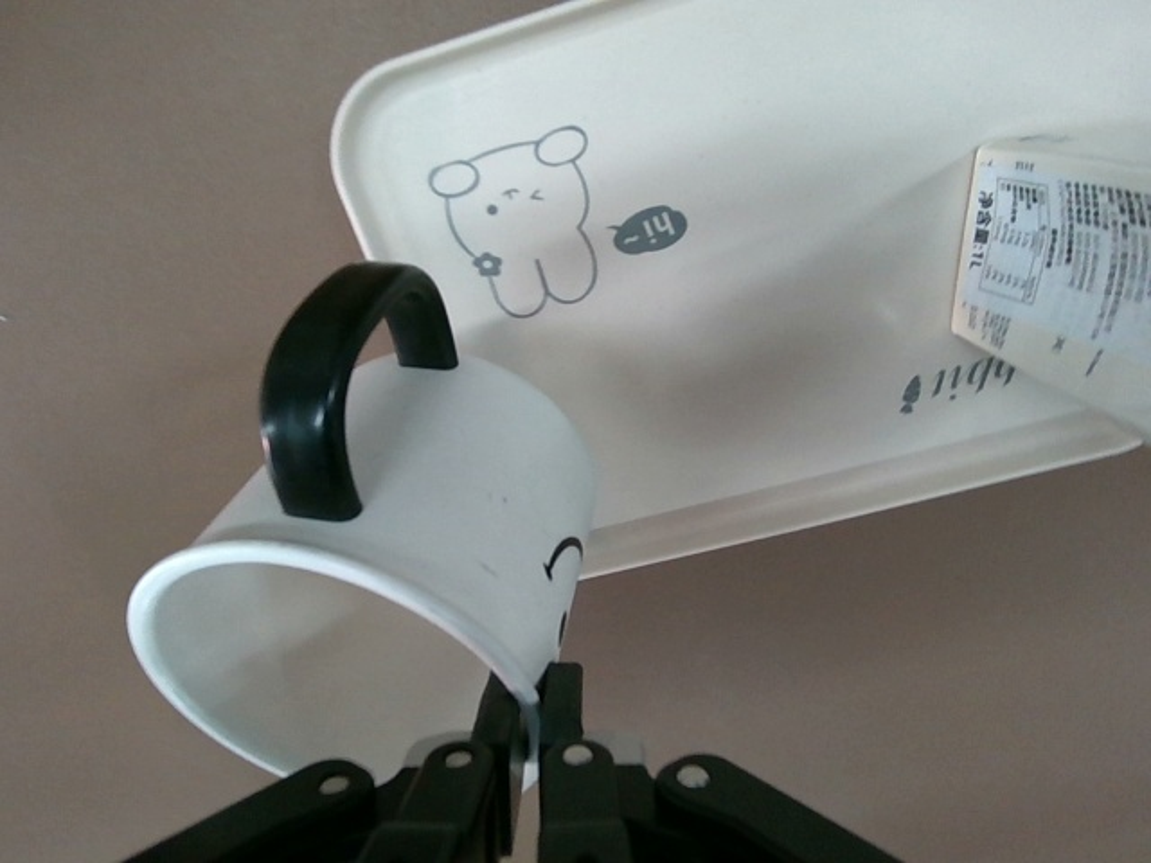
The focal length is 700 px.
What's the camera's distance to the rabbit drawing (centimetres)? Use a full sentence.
In camera coordinates, the rabbit drawing has a depth of 26.3cm.
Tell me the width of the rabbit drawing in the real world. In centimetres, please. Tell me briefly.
The breadth of the rabbit drawing is about 5.1cm.
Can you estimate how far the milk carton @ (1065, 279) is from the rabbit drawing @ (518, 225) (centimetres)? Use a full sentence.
The estimated distance from the milk carton to the rabbit drawing is 18.6cm.
